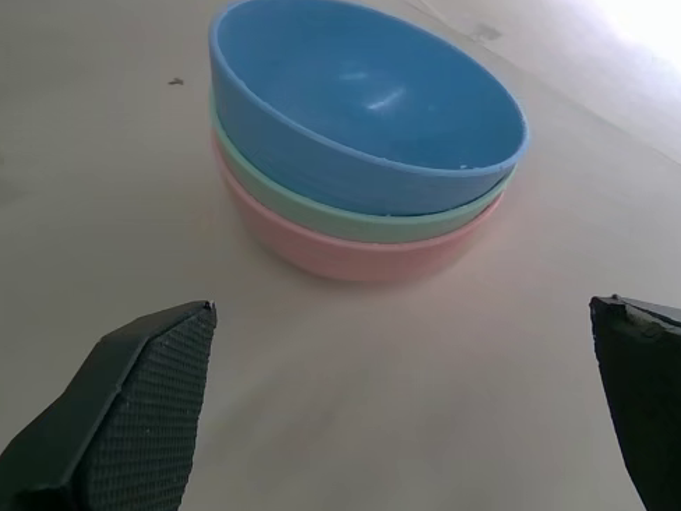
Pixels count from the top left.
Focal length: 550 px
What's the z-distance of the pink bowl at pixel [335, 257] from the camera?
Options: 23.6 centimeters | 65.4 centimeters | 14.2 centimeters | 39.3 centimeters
23.6 centimeters
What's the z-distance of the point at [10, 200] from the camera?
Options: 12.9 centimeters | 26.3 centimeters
26.3 centimeters
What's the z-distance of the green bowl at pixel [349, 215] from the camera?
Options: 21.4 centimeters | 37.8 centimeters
21.4 centimeters
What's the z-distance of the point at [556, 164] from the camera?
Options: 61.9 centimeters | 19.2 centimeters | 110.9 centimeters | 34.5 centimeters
34.5 centimeters
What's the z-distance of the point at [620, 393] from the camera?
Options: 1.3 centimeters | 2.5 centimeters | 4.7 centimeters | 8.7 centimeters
8.7 centimeters
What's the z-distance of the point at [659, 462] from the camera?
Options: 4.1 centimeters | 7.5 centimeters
7.5 centimeters
